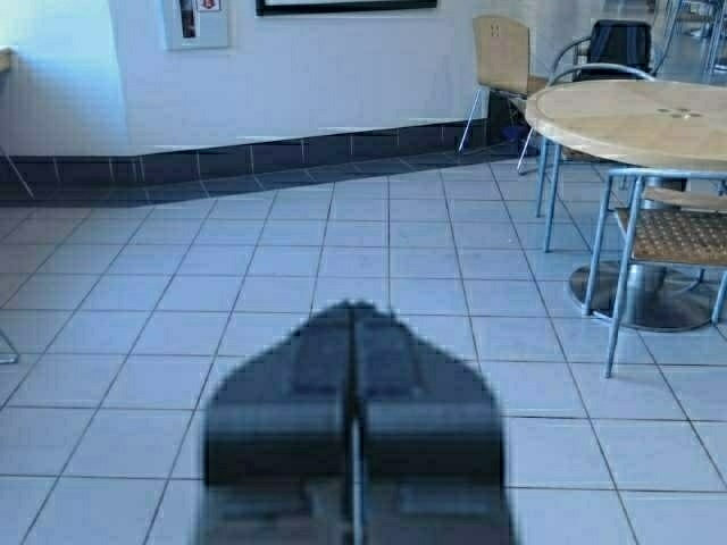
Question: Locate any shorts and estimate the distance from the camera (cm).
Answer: I can't find the shorts in this picture.

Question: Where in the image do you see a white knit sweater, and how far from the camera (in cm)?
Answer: No white knit sweater in view, so I can't say.

Question: Out of the chair located at (x=500, y=51) and the spot at (x=153, y=303), which one is the farther away? Reply in plain English.
Answer: That would be the chair located at (x=500, y=51).

